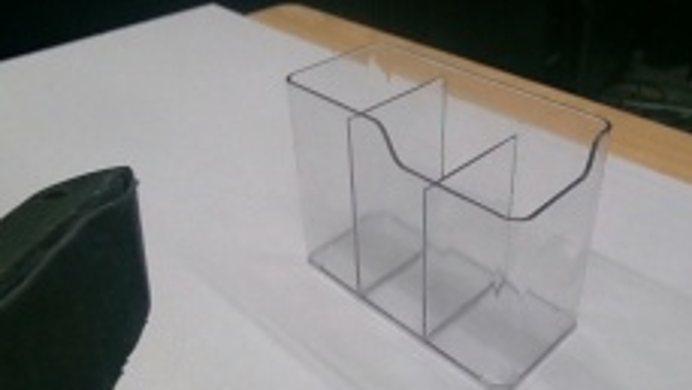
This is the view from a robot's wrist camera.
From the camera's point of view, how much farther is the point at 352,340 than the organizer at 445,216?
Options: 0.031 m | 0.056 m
0.056 m
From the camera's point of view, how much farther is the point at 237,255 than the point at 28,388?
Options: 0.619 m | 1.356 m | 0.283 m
0.283 m
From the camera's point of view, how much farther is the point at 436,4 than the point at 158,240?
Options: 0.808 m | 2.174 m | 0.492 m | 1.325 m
1.325 m
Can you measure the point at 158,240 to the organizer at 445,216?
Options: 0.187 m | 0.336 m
0.187 m
